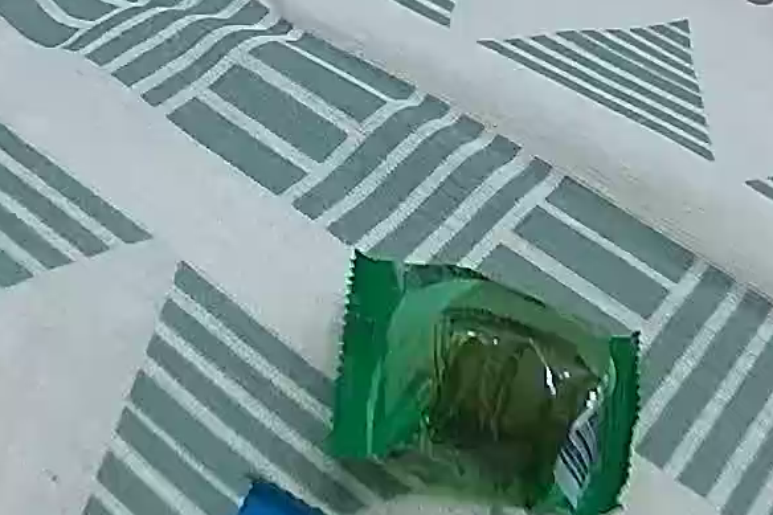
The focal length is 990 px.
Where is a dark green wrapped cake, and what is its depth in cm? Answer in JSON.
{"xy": [479, 389], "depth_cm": 16.6}
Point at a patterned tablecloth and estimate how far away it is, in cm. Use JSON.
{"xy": [129, 125], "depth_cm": 23.9}
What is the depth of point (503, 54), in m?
0.257
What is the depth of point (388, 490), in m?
0.183
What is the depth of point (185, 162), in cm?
23.1
